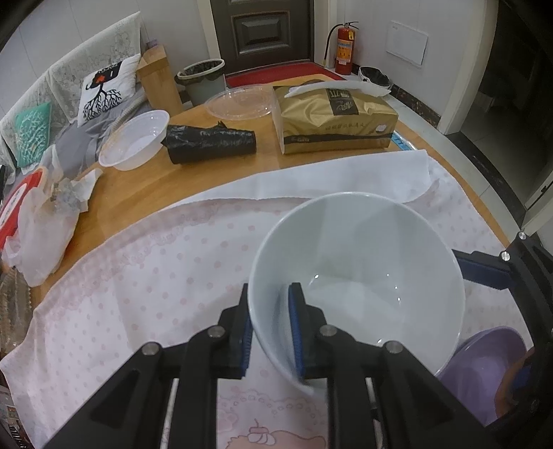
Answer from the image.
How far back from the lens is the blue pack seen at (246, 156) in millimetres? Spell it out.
No blue pack in view

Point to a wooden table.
(159, 184)

